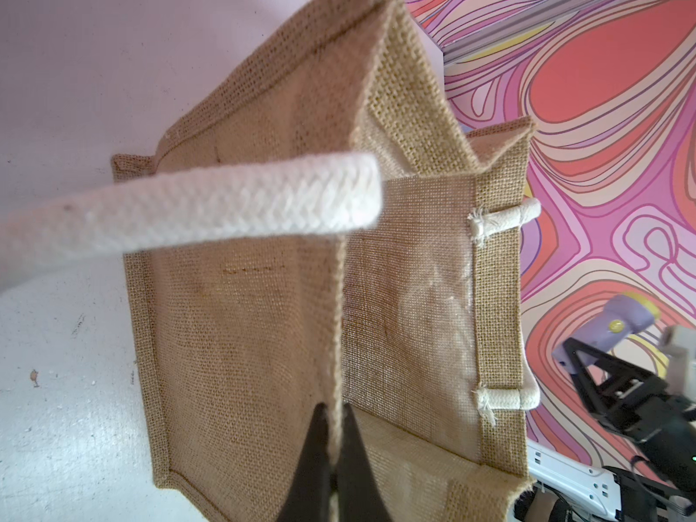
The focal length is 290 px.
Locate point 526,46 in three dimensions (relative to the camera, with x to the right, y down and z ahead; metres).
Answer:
(0.405, -0.459, 0.697)

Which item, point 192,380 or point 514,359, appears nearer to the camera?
point 192,380

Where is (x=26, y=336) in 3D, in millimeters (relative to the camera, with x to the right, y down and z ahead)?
(-209, 46, 174)

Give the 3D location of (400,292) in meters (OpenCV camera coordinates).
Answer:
(0.046, 0.026, 0.267)

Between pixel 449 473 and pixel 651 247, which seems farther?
pixel 651 247

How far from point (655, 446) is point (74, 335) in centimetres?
55.4

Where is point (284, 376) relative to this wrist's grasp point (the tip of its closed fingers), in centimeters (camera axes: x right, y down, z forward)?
(-2.1, -0.3, 3.1)

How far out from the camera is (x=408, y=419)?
0.260 m

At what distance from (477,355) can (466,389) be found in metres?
0.029

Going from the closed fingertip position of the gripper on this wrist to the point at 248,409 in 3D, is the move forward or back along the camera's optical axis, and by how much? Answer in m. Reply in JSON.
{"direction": "forward", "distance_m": 0.058}

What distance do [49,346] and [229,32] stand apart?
0.971 feet

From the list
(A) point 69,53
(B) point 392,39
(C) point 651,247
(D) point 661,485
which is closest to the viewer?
(B) point 392,39

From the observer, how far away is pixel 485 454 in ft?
0.757

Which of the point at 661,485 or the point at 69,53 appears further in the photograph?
the point at 661,485

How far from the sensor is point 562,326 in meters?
0.710

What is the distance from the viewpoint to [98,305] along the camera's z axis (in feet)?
0.667

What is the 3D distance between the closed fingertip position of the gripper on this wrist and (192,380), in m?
0.138

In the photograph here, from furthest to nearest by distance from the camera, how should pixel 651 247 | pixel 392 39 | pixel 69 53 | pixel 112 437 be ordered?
pixel 651 247, pixel 112 437, pixel 69 53, pixel 392 39

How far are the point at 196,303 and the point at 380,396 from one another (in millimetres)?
193

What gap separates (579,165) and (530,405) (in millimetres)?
633

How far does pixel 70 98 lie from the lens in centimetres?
18.7

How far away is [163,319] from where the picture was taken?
20.9 cm

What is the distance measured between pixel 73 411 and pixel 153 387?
0.050 meters

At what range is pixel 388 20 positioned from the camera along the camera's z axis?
0.071m

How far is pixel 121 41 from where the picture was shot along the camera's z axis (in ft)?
0.690

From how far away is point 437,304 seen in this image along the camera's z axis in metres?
0.250

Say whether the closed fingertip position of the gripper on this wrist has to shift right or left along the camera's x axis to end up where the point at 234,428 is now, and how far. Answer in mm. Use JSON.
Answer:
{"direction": "left", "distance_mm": 58}
